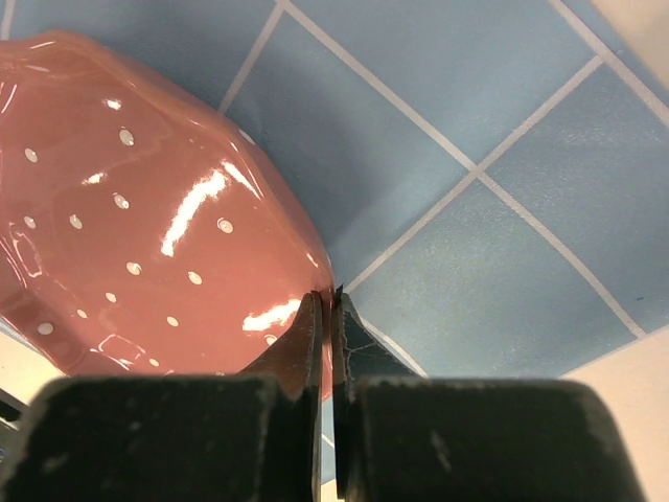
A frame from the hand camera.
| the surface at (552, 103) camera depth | 4.8 in |
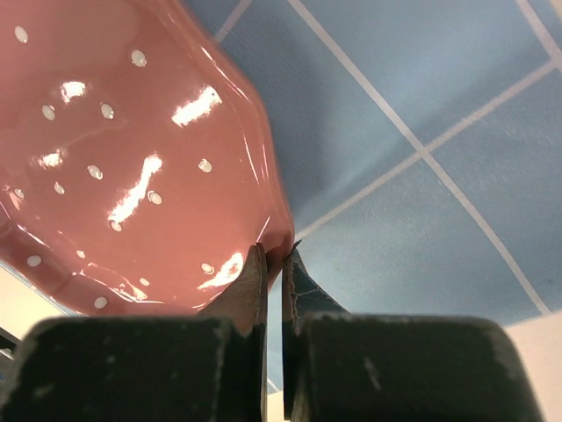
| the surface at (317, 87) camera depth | 5.0 in |
